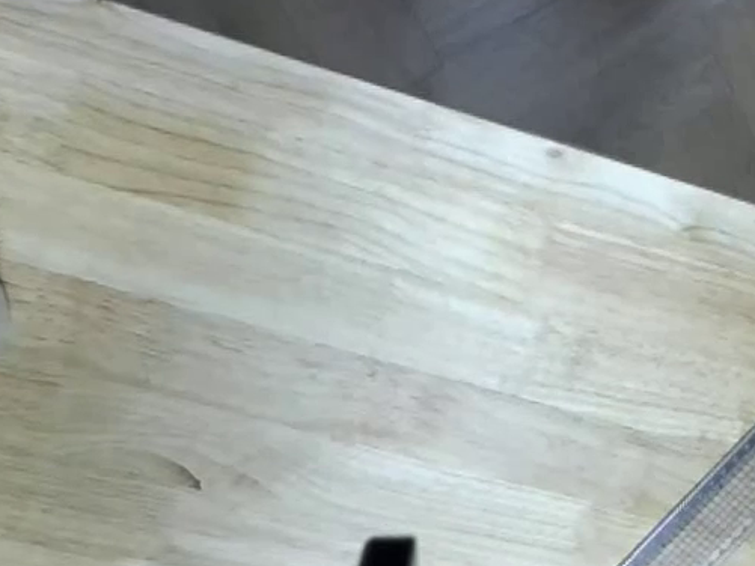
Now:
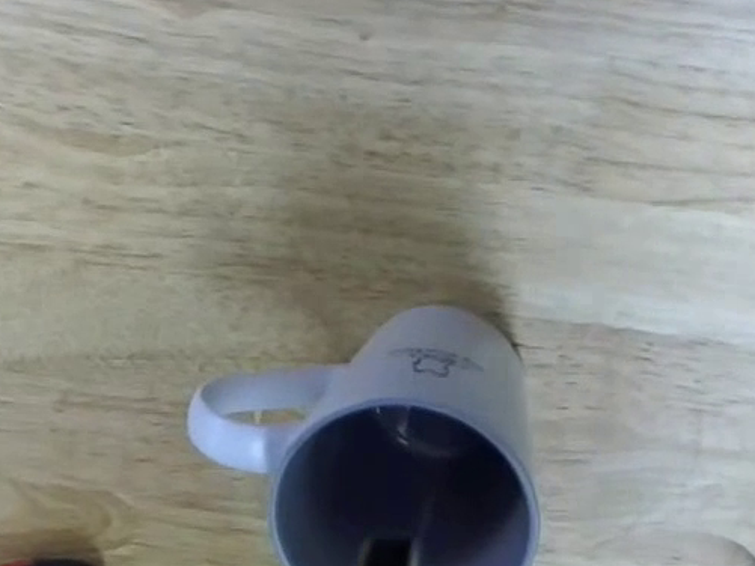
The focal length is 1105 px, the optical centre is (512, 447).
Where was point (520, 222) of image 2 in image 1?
[7, 185]
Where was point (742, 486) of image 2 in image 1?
[185, 421]
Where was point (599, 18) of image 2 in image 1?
[73, 42]
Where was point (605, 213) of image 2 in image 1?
[76, 189]
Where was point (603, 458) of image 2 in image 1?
[73, 384]
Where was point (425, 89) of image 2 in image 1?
out of view
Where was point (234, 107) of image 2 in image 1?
out of view
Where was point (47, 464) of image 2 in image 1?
out of view
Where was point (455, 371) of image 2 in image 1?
out of view
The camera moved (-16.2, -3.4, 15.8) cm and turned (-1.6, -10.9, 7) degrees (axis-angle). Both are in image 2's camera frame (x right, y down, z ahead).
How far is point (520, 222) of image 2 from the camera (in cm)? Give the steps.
Match in image 1: (7, 185)
Lens distortion: small
Corrected for the turn = (7, 185) rotated by (1.6, 10.9, -7) degrees = (213, 218)
Parallax in x = 213 - 520 = -307 px
Pixels from centre = 213 - 512 = -299 px
Depth = (focal length × move right - pixels from centre × move ahead) / parallax = (1105 × (-16.2) - (-299) × 15.8) / (-307) = (-17901 - (-4724.2)) / (-307) = -13176.8 / (-307) = 42.9 cm
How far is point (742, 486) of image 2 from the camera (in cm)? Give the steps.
Match in image 1: (185, 421)
Lens distortion: small
Corrected for the turn = (185, 421) rotated by (1.6, 10.9, -7) degrees = (401, 418)
Parallax in x = 401 - 742 = -341 px
Pixels from centre = 401 - 512 = -111 px
Depth = (focal length × move right - pixels from centre × move ahead) / parallax = (1105 × (-16.2) - (-111) × 15.8) / (-341) = (-17901 - (-1753.8)) / (-341) = -16147.2 / (-341) = 47.4 cm
